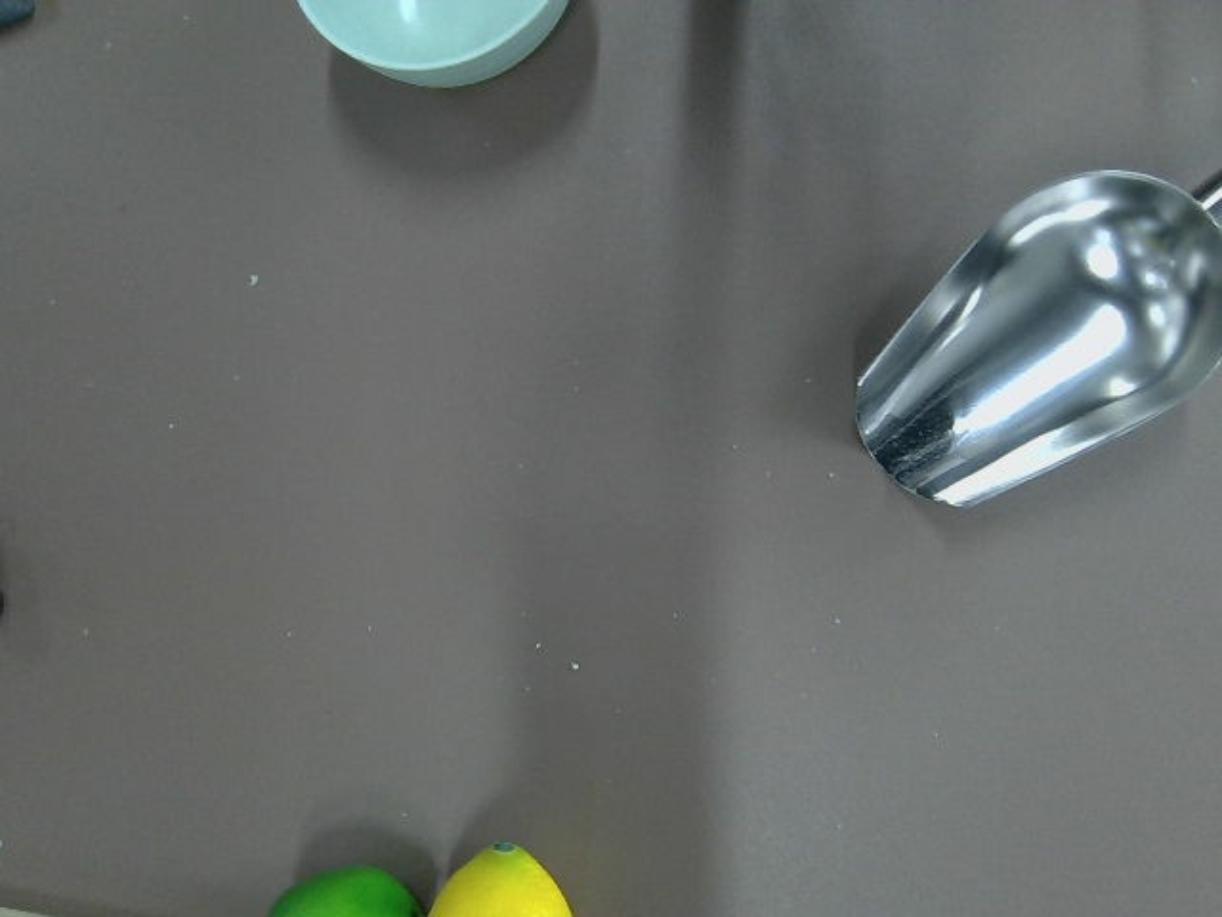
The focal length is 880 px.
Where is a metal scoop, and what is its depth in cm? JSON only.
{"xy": [1041, 344], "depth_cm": 35.2}
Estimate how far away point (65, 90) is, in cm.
46.6
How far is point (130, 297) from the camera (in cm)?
45.2
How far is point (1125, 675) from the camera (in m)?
0.36
